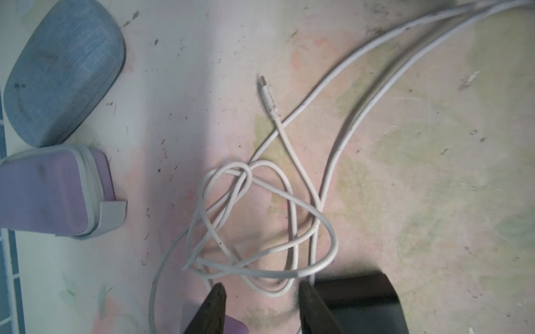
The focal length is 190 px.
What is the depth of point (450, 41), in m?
0.11
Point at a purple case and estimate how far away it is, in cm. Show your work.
Position in the image: (52, 188)
Endpoints: (63, 144), (63, 236)
Size in the image = 236 − 144 = 92 px
Real size ≈ 7.6 cm
Depth = focal length × real size / size in the image = 190 × 7.6 / 92 = 15.7 cm
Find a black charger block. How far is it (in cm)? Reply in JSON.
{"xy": [359, 301], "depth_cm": 12.1}
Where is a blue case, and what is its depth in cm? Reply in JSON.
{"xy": [63, 72], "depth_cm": 15.5}
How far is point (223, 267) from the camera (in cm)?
15.4
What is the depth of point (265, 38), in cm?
13.6
